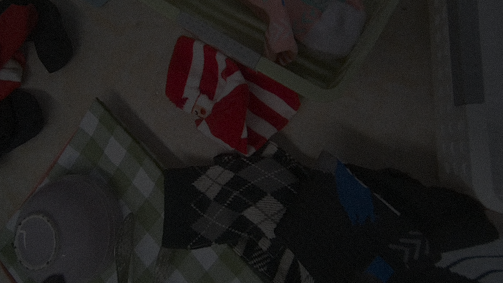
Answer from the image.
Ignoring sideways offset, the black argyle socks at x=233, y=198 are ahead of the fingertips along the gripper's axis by fourteen centimetres.
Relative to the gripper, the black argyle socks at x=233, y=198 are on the right.
